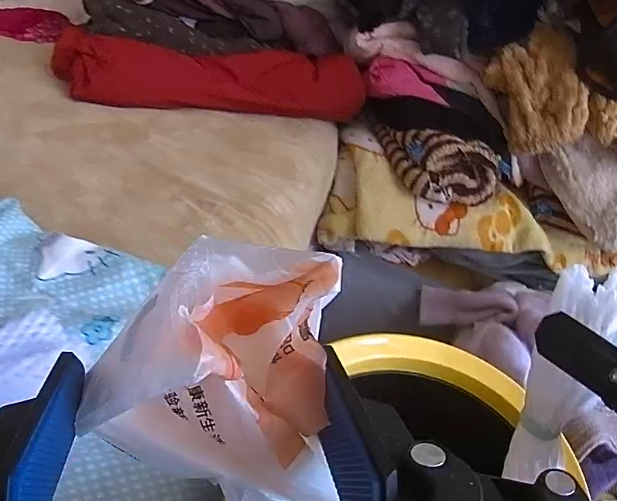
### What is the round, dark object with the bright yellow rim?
It is a bin with a yellow rim and a dark interior.

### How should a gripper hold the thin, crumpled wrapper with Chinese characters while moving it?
Keep a light but steady pinch on it, since it is thin and flimsy and could slip or tear.

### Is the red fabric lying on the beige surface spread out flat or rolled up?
The red fabric is rolled or folded up into a long bundle.

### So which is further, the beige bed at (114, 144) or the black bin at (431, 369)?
the beige bed

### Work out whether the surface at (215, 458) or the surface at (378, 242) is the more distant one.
the surface at (378, 242)

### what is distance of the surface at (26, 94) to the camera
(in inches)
about 24.9 inches

